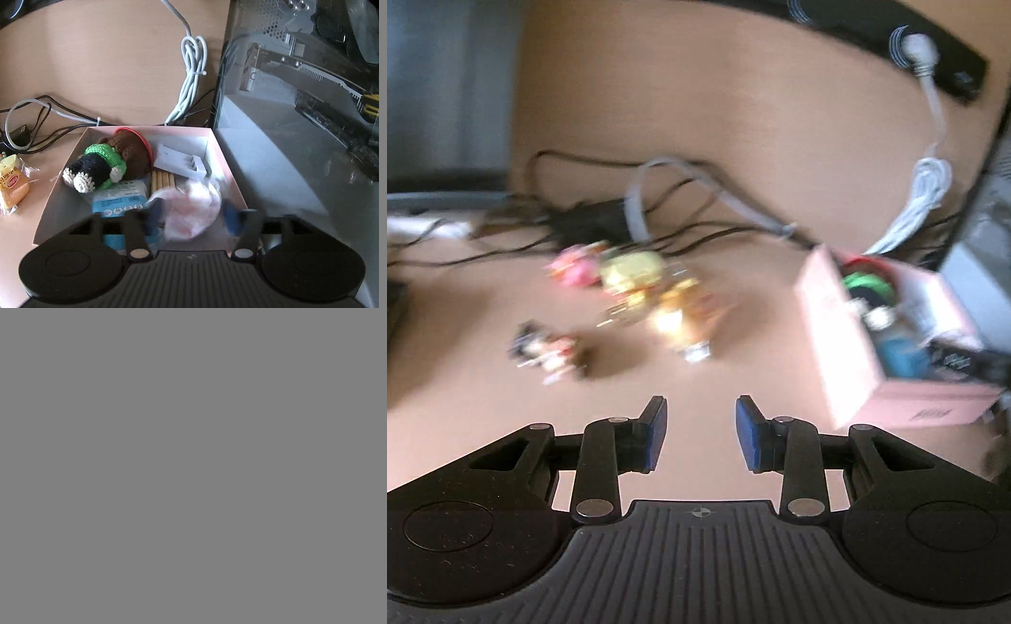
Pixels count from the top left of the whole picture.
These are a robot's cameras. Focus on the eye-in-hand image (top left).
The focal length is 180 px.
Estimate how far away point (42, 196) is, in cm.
19.7
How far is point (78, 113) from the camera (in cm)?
29.5
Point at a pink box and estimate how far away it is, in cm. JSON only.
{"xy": [214, 148], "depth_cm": 25.3}
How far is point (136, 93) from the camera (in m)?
0.31
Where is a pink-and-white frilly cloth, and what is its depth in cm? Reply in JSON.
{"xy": [189, 211], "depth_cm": 12.7}
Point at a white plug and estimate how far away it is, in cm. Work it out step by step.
Location: (181, 163)
Opposite edges: (155, 154), (206, 171)
Apparent size = sqrt((206 - 155)**2 + (171 - 154)**2) = 54 px
Actual size ~ 7.5 cm
Depth = focal length * actual size / apparent size = 180 * 7.5 / 54 = 25.0 cm
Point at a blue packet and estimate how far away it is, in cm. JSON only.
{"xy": [120, 198], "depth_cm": 17.0}
